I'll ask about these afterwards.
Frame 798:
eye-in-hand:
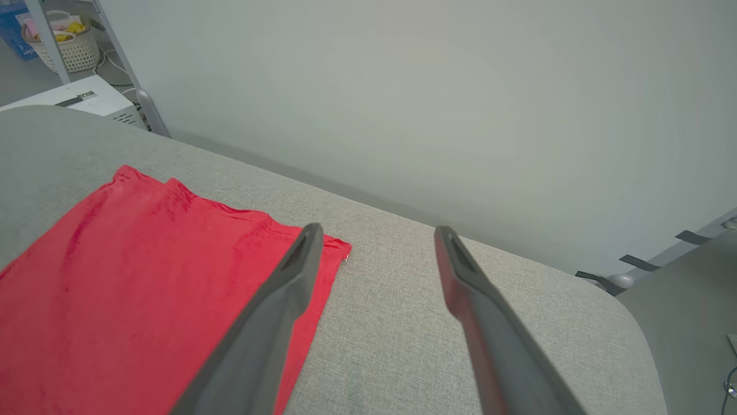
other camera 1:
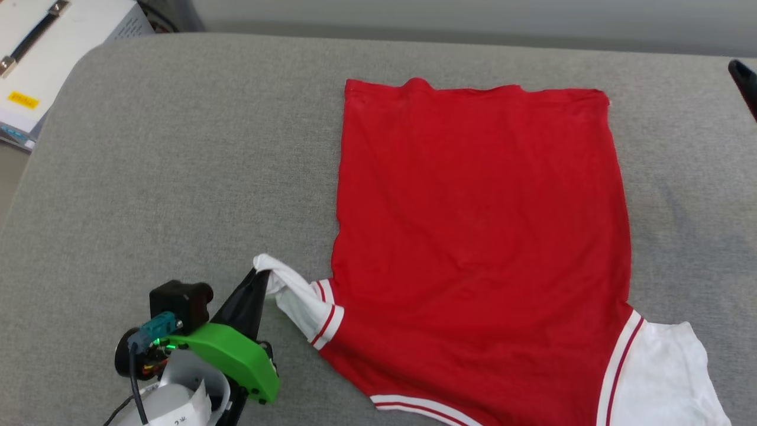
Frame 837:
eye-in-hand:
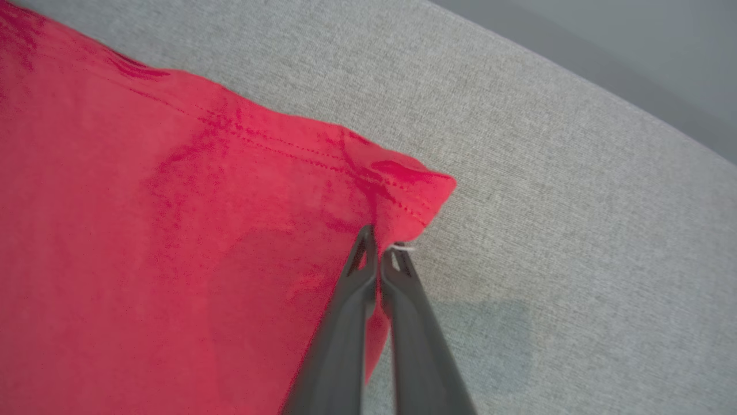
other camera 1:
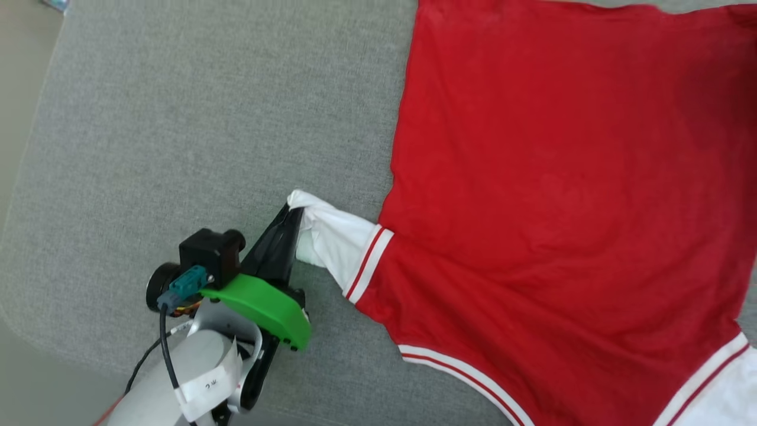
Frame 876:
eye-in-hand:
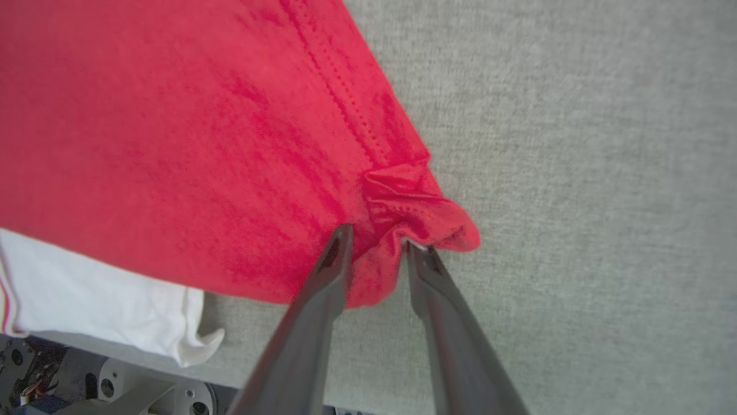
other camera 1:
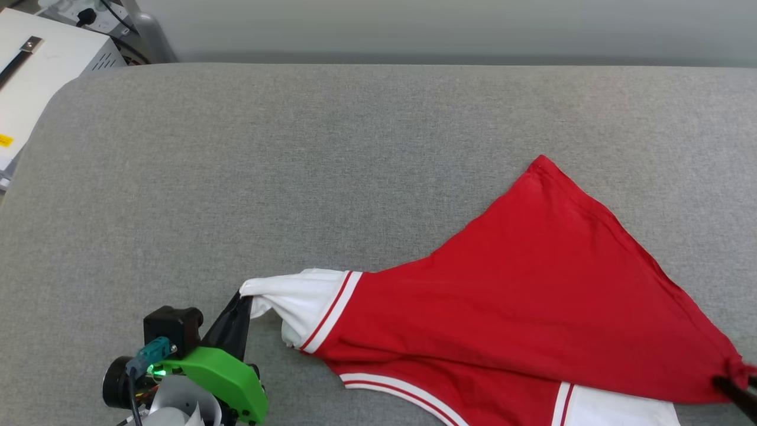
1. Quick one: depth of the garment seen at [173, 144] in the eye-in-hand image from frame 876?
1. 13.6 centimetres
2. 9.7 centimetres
2.
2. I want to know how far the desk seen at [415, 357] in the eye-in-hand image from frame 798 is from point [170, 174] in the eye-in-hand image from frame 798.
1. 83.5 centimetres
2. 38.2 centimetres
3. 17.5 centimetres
2.
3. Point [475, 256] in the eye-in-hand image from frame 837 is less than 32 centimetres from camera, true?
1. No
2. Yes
2.
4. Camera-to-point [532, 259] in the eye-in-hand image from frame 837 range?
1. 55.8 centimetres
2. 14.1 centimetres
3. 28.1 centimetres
2.
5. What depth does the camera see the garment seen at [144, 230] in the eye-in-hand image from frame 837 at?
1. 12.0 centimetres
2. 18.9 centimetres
1.
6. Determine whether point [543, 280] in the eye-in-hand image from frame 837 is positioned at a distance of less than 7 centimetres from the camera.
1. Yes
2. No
2.
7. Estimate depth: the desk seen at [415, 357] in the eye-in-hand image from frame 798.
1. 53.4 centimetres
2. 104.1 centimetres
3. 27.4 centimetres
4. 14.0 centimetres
3.
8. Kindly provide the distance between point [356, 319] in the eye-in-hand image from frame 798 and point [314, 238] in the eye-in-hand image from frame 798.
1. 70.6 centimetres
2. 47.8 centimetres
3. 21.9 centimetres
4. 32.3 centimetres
3.
